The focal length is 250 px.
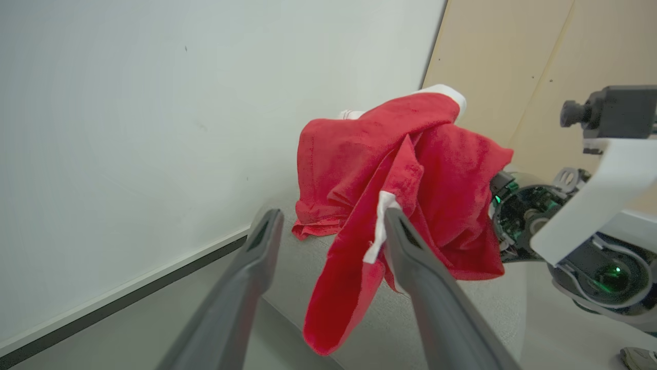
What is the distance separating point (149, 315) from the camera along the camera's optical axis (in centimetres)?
62.7

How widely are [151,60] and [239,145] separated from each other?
289 millimetres

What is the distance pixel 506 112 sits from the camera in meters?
1.285

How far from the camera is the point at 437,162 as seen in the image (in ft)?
0.545

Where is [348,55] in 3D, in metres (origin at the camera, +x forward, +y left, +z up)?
(0.947, -0.073, 0.538)

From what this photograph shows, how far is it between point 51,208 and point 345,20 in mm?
949

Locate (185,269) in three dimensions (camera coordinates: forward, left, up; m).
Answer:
(0.724, 0.423, -0.216)

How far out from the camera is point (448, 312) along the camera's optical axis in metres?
0.064

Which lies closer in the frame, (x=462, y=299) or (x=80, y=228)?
(x=462, y=299)

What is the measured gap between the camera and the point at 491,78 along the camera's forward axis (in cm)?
127.6

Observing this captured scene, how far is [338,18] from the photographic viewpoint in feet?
2.697

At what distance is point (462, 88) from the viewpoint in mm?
1375

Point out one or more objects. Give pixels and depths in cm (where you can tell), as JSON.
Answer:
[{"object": "hanging garment", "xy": [410, 169]}, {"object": "beige panel", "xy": [539, 61], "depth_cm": 103.7}]

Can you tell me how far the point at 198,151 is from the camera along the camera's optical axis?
0.625 meters

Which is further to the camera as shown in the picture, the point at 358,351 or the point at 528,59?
the point at 528,59

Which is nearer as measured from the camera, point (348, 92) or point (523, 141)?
point (348, 92)

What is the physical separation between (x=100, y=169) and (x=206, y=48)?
13.11 inches

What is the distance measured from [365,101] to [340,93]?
0.755 ft
